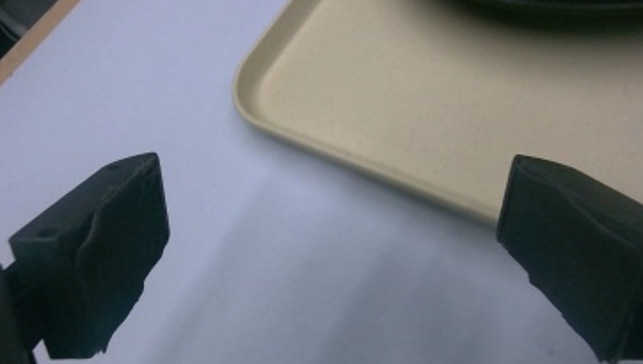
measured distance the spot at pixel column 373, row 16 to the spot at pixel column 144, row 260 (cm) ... 17.0
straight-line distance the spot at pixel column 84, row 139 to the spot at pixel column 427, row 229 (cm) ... 21.5
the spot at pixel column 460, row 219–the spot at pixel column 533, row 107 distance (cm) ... 5.2
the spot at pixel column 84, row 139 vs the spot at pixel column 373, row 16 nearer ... spot at pixel column 373, row 16
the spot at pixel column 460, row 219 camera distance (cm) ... 14.0
